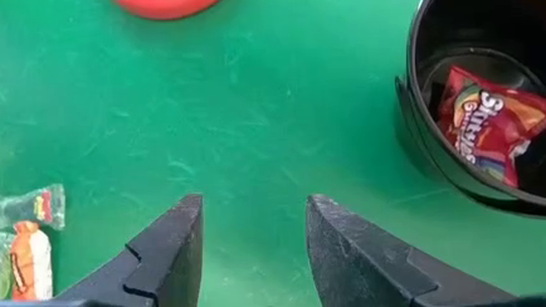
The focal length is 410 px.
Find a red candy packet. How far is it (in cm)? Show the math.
Position in the image: (495, 117)
Endpoints: (443, 99), (530, 143)
Span in the image = √((530 - 443)² + (143 - 99)²) = 97 px
Physical span ≈ 6.7 cm
Distance = focal length · physical span / span in the image = 410 · 6.7 / 97 = 28.3 cm
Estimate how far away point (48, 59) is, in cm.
37.6
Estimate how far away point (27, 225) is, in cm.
32.8
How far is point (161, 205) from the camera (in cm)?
33.1
